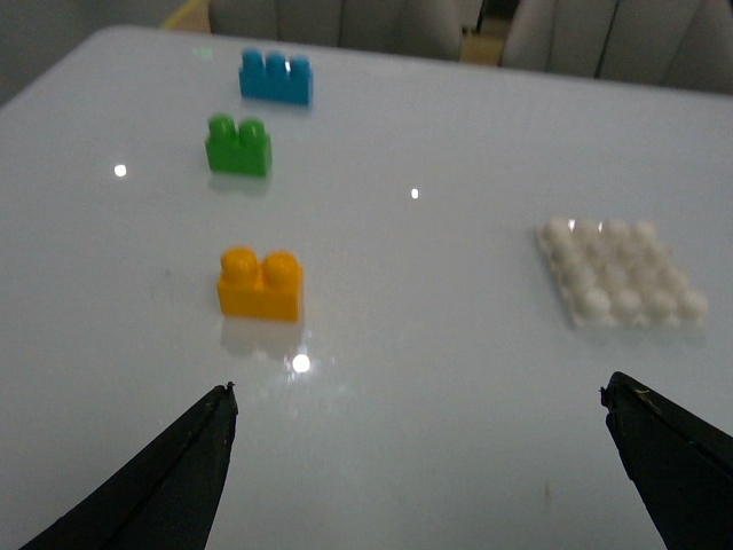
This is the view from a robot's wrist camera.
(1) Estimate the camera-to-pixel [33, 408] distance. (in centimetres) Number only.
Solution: 31.1
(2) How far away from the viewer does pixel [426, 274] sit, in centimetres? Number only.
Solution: 43.0
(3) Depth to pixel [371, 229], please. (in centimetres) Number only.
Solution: 46.9
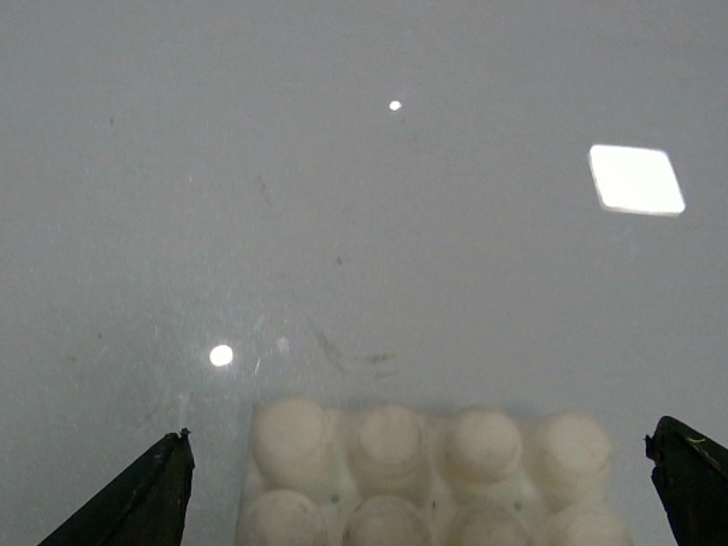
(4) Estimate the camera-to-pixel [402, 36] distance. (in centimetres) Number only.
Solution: 37.4
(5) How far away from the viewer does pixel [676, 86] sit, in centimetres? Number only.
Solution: 36.1
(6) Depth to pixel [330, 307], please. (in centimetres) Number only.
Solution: 23.5
